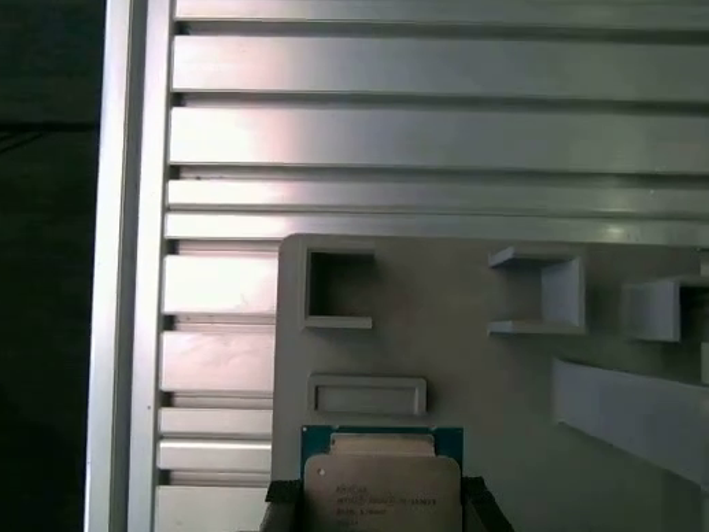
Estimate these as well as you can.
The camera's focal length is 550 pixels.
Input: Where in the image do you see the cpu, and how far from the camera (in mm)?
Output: (380, 527), 144 millimetres
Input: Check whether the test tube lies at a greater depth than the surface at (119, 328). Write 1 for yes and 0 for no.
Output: This image doesn't seem to have a test tube in it.
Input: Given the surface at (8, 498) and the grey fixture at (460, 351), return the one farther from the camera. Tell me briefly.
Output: The surface at (8, 498) is farther.
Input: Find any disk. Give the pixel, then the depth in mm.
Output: I can't spot any disk.
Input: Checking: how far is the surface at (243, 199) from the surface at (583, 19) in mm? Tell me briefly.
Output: Around 209 millimetres, point to point.
